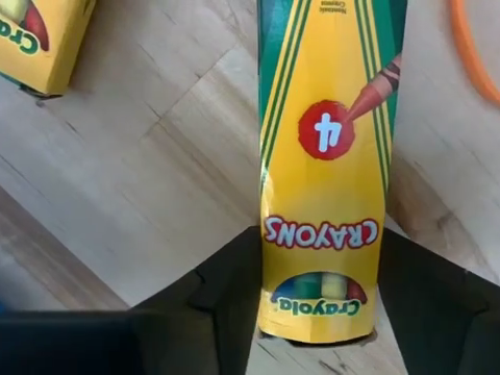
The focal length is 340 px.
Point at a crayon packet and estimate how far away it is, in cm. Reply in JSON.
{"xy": [330, 41], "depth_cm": 7.7}
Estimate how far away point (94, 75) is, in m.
0.096
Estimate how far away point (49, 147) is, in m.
0.102
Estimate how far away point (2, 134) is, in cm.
10.2
